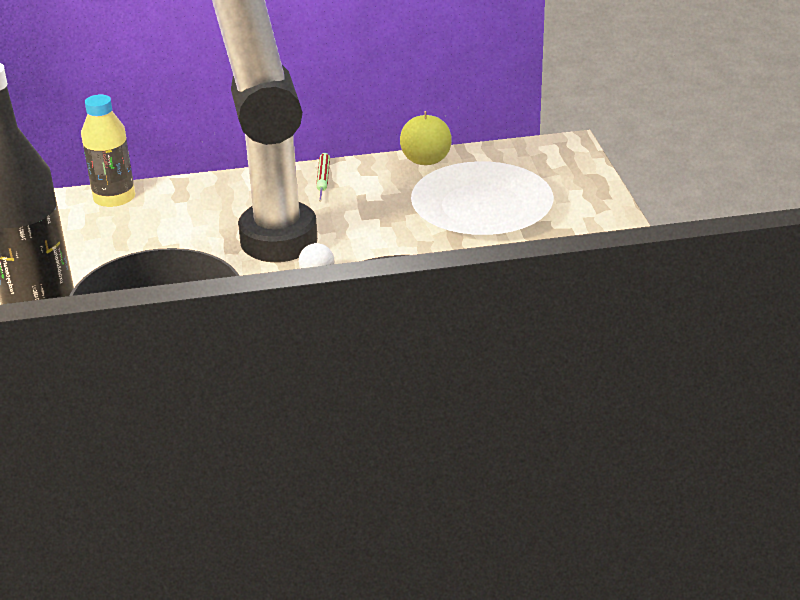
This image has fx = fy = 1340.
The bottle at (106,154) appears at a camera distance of 1.6 meters.
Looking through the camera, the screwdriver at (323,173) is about 1.7 meters away.
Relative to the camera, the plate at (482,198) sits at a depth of 1.6 meters.
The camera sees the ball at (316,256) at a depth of 1.5 meters.
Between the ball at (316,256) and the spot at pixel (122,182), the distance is 0.3 meters.
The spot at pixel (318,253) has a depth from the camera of 1.5 meters.
